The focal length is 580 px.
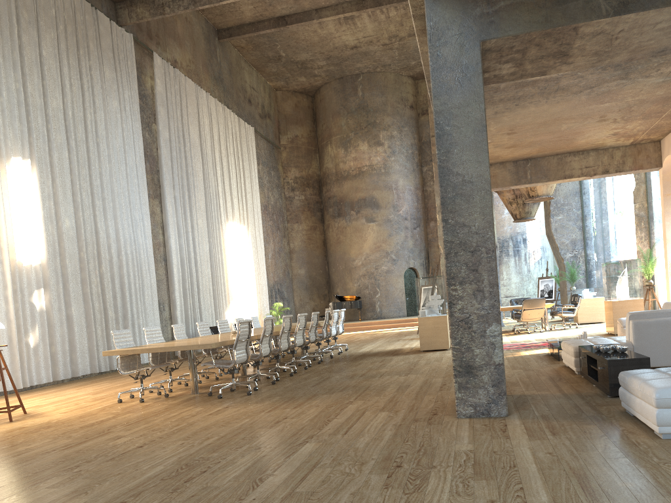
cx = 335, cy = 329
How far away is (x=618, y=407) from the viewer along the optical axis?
5.08 meters

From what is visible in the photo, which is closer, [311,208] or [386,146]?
[386,146]

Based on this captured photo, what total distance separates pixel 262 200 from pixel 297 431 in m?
20.5

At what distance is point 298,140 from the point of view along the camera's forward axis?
27799mm

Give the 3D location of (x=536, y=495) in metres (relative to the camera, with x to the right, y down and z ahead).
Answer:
(1.07, 0.89, 3.07)

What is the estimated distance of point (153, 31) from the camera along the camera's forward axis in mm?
16618

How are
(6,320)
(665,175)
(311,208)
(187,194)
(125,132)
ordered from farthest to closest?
1. (311,208)
2. (187,194)
3. (125,132)
4. (665,175)
5. (6,320)

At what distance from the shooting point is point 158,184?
53.4 feet

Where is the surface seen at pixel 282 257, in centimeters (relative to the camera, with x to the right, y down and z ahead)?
(-245, -329, 2645)

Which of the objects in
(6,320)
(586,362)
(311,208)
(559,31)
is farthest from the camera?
(311,208)

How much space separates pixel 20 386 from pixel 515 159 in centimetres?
1071

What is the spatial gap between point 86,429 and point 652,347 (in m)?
6.58

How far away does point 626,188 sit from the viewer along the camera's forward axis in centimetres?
3826

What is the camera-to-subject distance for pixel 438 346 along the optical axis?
11.9 m

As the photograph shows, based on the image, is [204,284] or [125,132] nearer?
[125,132]

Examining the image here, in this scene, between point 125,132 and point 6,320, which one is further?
point 125,132

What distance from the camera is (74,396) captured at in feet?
30.7

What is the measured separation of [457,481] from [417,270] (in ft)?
79.0

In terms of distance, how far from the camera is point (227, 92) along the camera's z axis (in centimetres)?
2163

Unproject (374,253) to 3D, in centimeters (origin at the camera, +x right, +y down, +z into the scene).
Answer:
(179, -351, 2651)

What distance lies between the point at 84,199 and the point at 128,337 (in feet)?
19.2

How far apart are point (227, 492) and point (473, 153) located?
11.4 ft

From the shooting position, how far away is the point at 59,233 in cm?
1196
